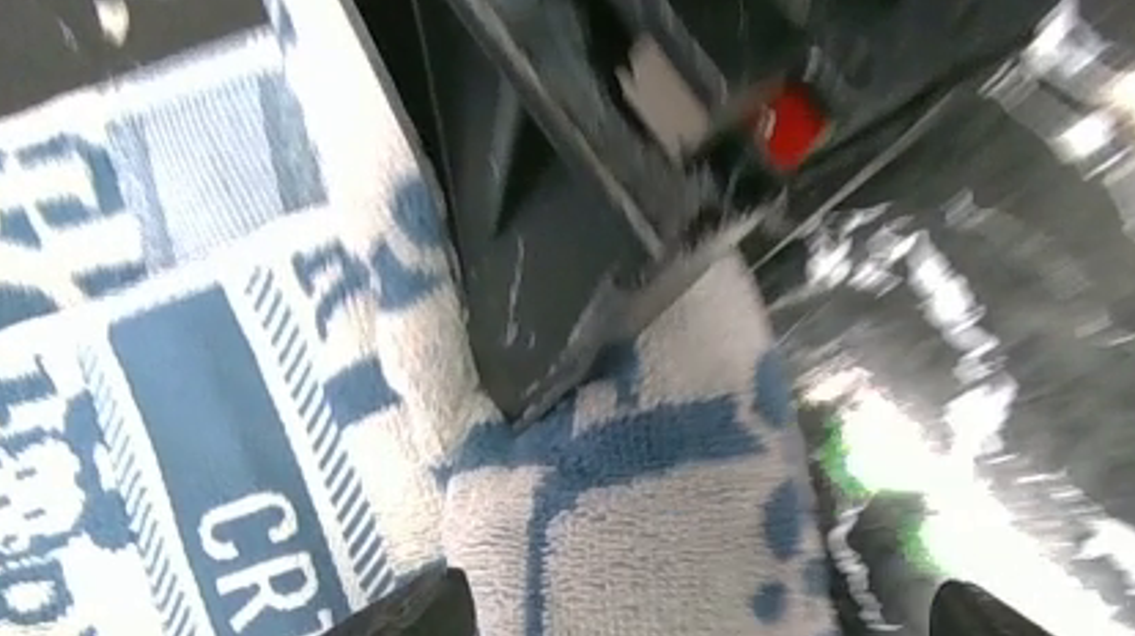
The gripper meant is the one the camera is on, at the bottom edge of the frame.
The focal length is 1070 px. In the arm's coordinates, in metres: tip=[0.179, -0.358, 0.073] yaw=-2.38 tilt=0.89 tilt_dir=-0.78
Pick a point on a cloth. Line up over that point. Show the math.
Cloth: at (171, 409)
Spot straight below the gripper: (713, 583)
Offset right in the image ≈ -0.103 m
Offset up in the image ≈ 0.032 m
Image right, in the arm's axes = (cos(yaw), sin(yaw)) = (cos(-2.38), sin(-2.38)) = (-0.724, -0.690)
Image up, in the arm's axes = (-sin(yaw), cos(yaw)) = (0.690, -0.724)
Move = offset right × image right + offset up × image up = -0.103 × (-0.724, -0.690) + 0.032 × (0.690, -0.724) = (0.097, 0.048) m
Goal = tip + move = (0.179, -0.358) + (0.097, 0.048) = (0.276, -0.310) m
Distance to move = √(0.097² + 0.048²) = 0.108 m
Lined up before moving (within 0.02 m)? 0.108 ≥ 0.02, so no
